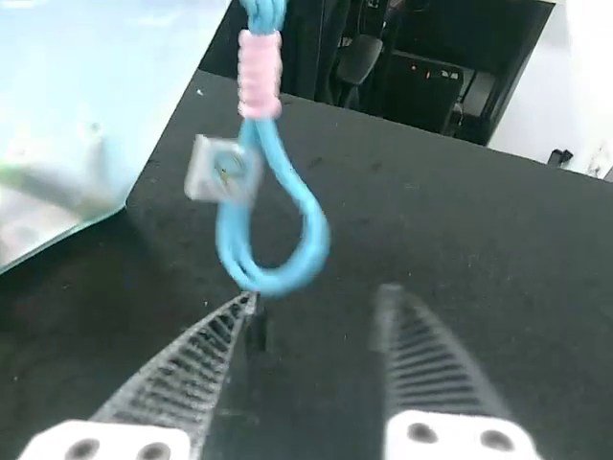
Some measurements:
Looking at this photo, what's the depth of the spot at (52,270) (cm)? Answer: Approximately 24.6 centimeters
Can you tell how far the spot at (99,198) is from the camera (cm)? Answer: Approximately 25.6 centimeters
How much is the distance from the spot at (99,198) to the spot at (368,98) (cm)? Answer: Approximately 133.2 centimeters
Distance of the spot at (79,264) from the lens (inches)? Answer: Approximately 9.9 inches
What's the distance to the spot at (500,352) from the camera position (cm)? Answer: Approximately 23.9 centimeters
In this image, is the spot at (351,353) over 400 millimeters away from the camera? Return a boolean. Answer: False
